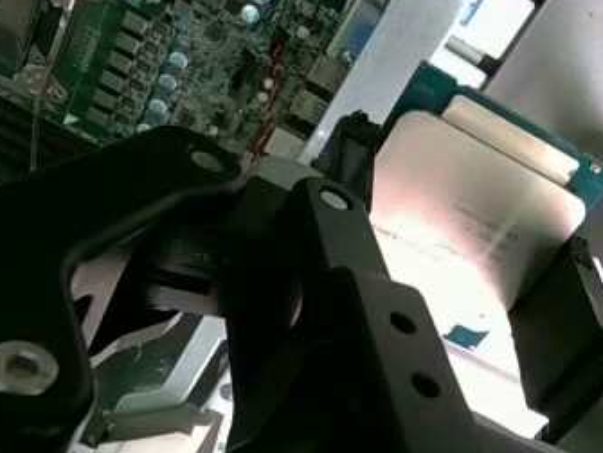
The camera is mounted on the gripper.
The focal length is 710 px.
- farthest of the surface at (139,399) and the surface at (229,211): The surface at (139,399)
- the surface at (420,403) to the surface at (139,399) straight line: 21.1 cm
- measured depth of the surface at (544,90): 33.8 cm
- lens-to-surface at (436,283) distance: 14.6 cm
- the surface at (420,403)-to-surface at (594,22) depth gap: 24.4 cm
